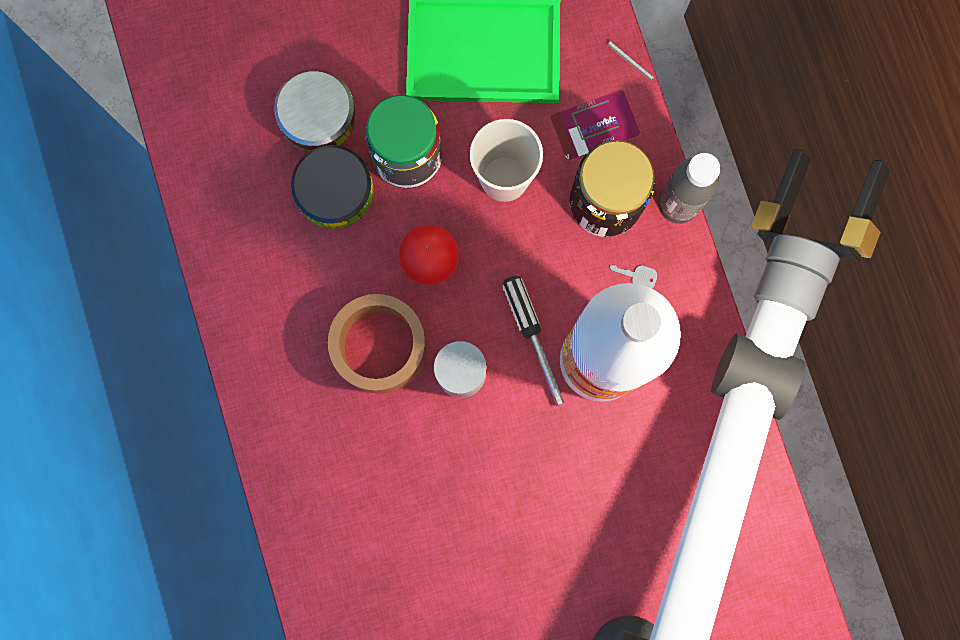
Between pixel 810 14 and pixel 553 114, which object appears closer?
pixel 553 114

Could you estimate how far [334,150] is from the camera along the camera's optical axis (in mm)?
1203

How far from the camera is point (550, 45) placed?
1.251 meters

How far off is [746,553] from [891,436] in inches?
27.53

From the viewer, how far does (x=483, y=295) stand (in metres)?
1.217

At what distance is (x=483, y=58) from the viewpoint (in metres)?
1.250

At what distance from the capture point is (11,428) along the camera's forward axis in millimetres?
1022

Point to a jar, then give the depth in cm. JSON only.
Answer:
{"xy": [404, 141], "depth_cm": 113.4}

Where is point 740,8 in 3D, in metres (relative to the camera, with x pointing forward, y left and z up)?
(1.852, -0.425, 0.508)

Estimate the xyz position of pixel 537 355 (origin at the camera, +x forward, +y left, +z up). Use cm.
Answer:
(119.5, -6.1, -3.7)

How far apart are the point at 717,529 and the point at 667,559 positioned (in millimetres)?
195

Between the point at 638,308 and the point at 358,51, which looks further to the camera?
the point at 358,51

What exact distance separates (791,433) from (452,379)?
1111 millimetres

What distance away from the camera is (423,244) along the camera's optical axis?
116.6cm

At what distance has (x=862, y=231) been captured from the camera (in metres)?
1.062

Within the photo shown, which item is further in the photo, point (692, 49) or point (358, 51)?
point (692, 49)

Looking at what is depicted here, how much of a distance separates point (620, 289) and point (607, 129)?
1.072ft

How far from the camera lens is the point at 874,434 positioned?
1845 mm
